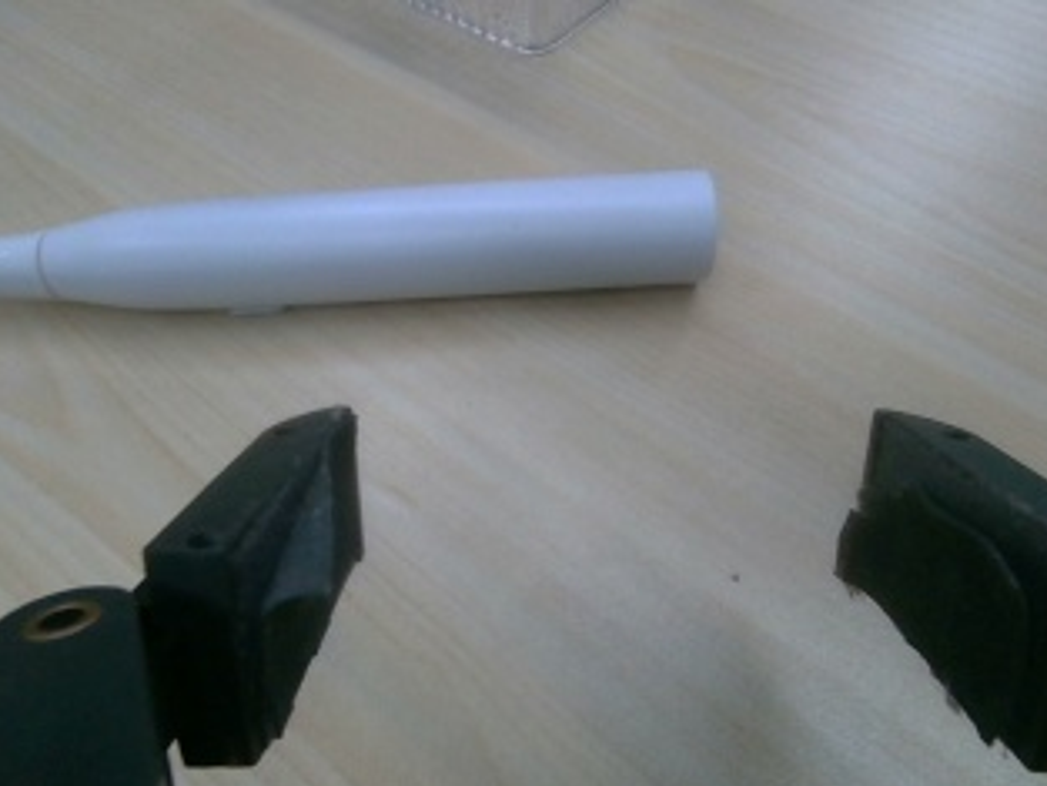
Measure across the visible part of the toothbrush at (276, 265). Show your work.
Real size ≈ 2.3 cm
Edge pixels: (272, 199), (279, 306)
Size in the image = √((279 − 272)² + (306 − 199)²) = 107 px
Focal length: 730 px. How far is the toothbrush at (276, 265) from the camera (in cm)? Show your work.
Depth = focal length × real size / size in the image = 730 × 2.3 / 107 = 15.7 cm
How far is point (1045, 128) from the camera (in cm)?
19.8
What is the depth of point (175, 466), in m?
0.154
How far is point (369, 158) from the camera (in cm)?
20.0
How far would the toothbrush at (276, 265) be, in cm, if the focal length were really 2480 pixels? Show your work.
Depth = focal length × real size / size in the image = 2480 × 2.3 / 107 = 53.3 cm
